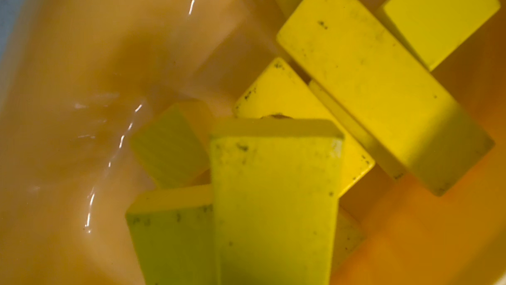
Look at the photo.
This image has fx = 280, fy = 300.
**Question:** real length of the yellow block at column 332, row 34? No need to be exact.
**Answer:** 4 in

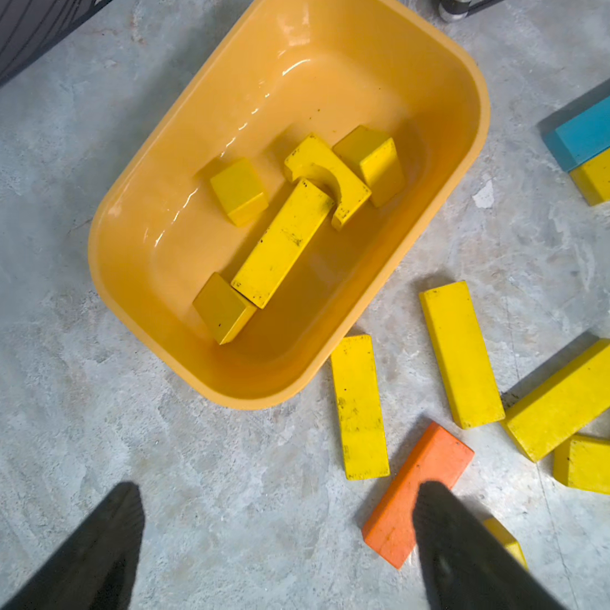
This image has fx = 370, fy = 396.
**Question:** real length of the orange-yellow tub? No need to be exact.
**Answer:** 10 in

